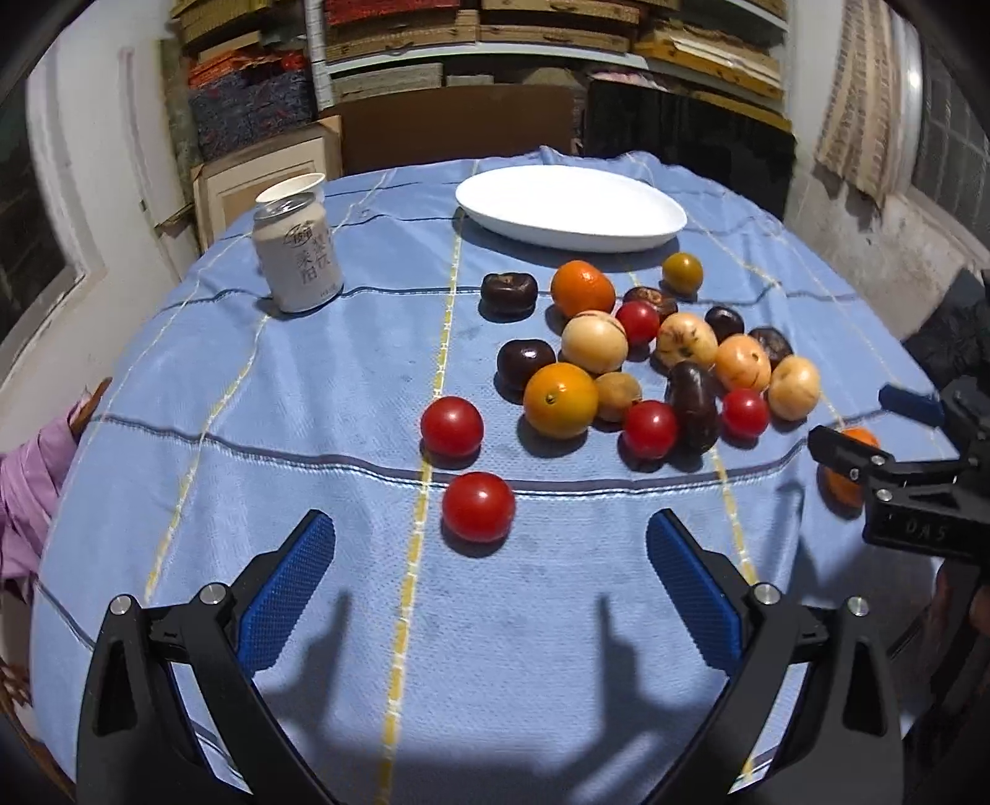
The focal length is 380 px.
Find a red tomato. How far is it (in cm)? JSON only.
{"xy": [477, 507], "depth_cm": 14.6}
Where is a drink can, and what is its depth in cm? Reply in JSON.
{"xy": [297, 254], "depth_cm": 24.3}
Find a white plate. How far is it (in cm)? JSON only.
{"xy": [655, 210], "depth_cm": 38.4}
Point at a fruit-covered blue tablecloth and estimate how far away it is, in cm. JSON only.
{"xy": [309, 403], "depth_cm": 21.6}
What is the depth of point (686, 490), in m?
0.173
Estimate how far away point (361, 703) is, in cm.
11.1
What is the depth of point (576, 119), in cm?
105.3
